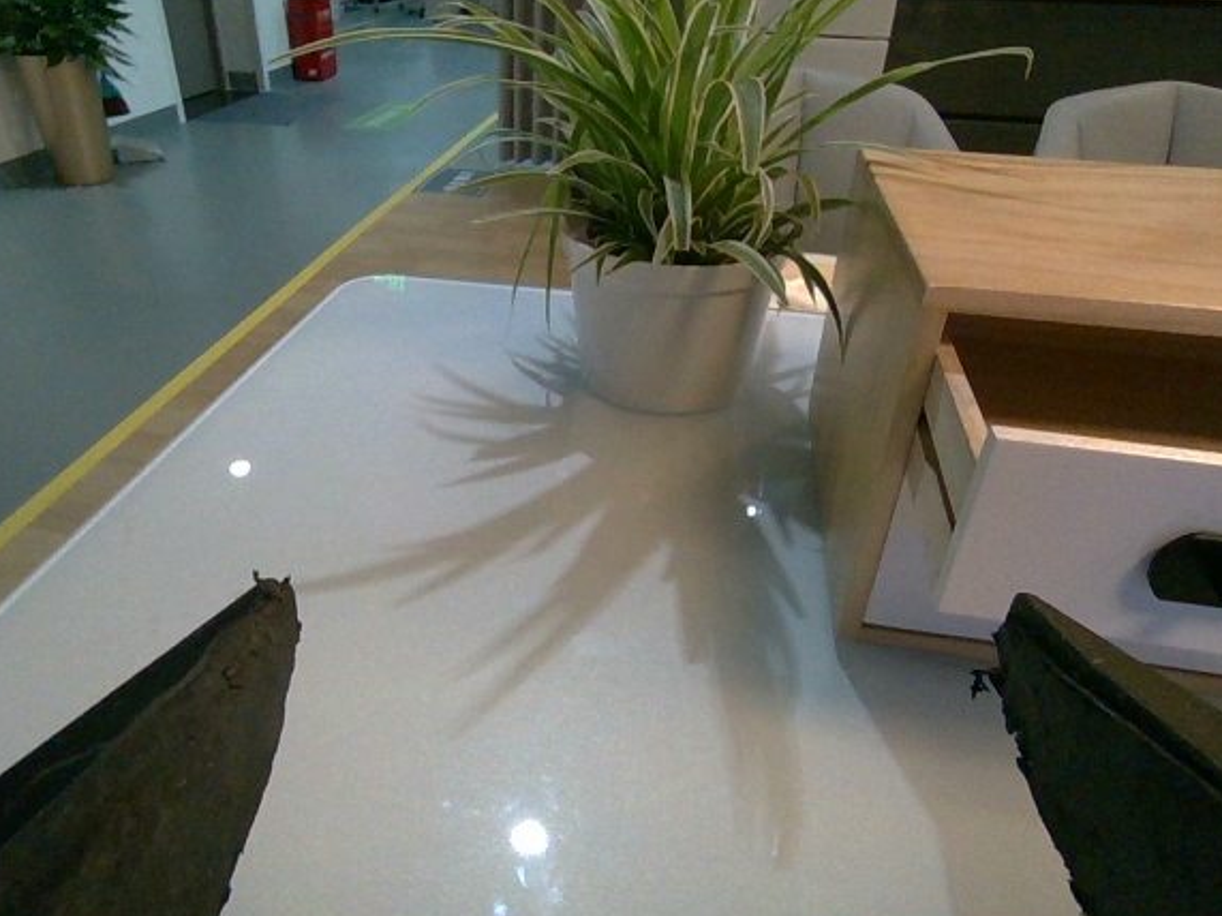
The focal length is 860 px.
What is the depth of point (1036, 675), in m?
0.090
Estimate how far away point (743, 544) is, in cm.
54.7
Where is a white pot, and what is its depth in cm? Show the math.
Pixel: (670, 319)
Opposite edges: (574, 318), (755, 349)
Apparent size = √((755 - 574)² + (349 - 318)²) = 184 px
Physical size ≈ 14.4 cm
Depth = focal length · physical size / apparent size = 860 · 14.4 / 184 = 67.3 cm
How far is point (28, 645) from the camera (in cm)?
46.2
